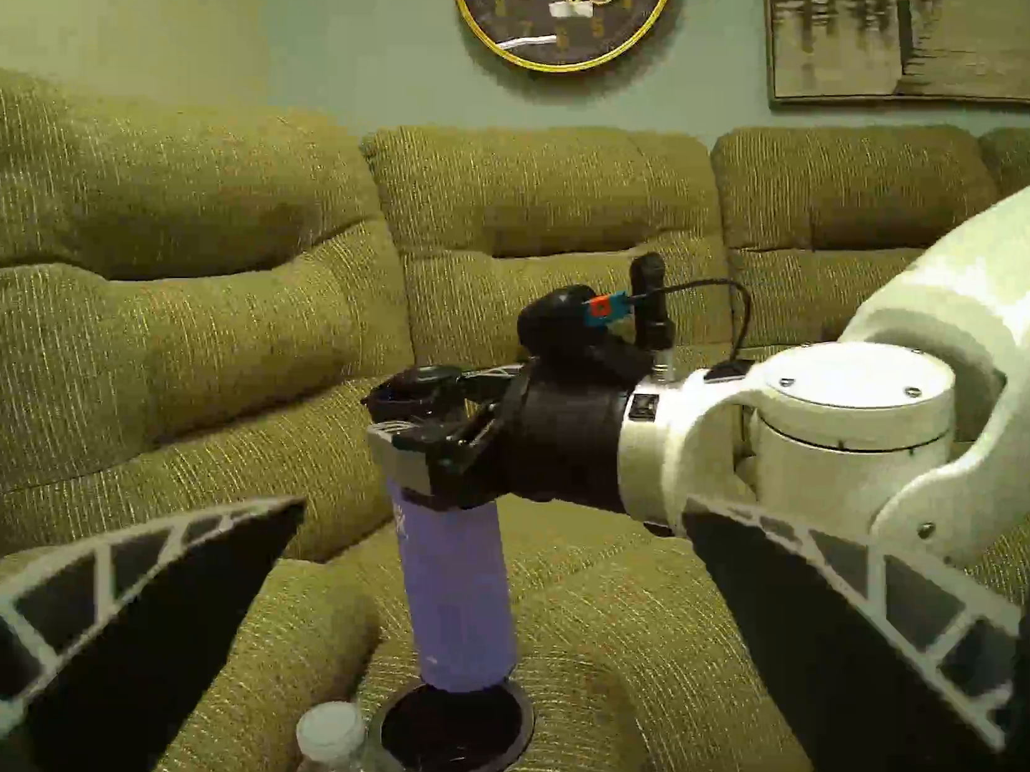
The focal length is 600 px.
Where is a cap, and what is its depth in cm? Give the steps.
Location: (333, 729)
Edge pixels: (298, 745), (362, 719)
Span in the image = √((362 - 298)² + (745 - 719)²) = 69 px
True span ≈ 2.8 cm
Depth = focal length × true span / span in the image = 600 × 2.8 / 69 = 24.3 cm
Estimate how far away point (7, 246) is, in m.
0.567
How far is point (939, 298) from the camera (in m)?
0.223
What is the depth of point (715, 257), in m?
1.238
